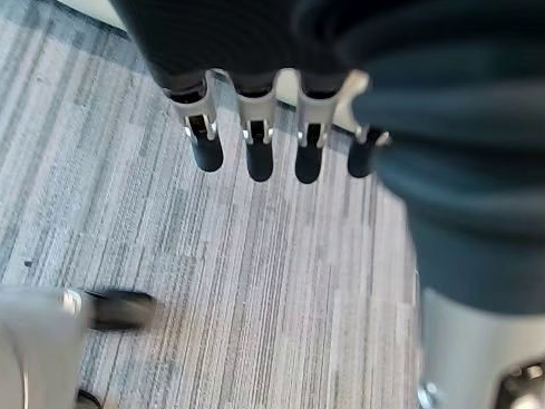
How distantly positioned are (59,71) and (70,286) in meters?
0.357

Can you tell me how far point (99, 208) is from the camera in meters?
0.606

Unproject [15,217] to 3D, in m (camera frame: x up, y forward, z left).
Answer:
(-0.022, 0.569, 0.380)

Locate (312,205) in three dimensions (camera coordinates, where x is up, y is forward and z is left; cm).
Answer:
(-0.3, 73.2, -8.5)

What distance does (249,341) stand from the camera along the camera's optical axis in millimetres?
624

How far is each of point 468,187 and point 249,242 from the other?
63.7cm

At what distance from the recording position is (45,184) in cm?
59.3

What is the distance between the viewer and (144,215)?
624 mm

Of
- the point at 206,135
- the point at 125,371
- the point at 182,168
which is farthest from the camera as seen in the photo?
the point at 182,168

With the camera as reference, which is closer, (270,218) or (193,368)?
(193,368)

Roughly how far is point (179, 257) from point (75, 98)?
1.036ft

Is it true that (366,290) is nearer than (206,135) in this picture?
No

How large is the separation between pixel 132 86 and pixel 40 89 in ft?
0.444

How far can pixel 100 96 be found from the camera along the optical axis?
0.655m

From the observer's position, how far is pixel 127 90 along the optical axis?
672mm

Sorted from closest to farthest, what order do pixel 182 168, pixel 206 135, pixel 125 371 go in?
1. pixel 206 135
2. pixel 125 371
3. pixel 182 168

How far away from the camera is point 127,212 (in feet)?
2.028

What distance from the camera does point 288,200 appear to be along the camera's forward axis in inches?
28.24

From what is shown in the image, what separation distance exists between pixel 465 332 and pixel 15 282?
0.646 m

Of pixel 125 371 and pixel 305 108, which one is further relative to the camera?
pixel 125 371

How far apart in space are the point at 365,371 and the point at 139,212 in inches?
20.96

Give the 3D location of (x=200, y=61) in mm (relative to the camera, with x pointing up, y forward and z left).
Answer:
(35, 92, 17)

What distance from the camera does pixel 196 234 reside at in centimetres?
64.3
